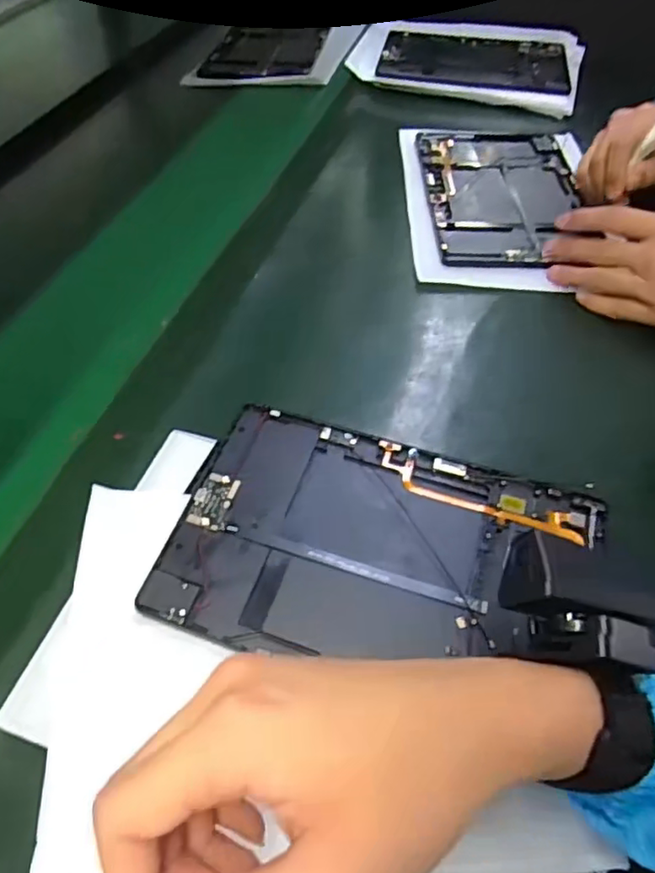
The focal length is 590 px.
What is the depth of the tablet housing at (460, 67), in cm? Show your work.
Edge pixels: (379, 56), (569, 72)
Actual span ≈ 24.9 cm
Span in the image = √((569 - 379)² + (72 - 56)²) = 191 px
Distance from the camera = focal length × actual span / span in the image = 590 × 24.9 / 191 = 76.9 cm
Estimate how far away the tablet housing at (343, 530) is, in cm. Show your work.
Edge pixels: (217, 441), (595, 542)
Actual span ≈ 22.3 cm
Span in the image = √((595 - 217)² + (542 - 441)²) = 391 px
Distance from the camera = focal length × actual span / span in the image = 590 × 22.3 / 391 = 33.6 cm
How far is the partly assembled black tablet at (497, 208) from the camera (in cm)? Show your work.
Edge pixels: (425, 197), (578, 198)
Actual span ≈ 15.4 cm
Span in the image = √((578 - 425)² + (198 - 197)²) = 153 px
Distance from the camera = focal length × actual span / span in the image = 590 × 15.4 / 153 = 59.4 cm
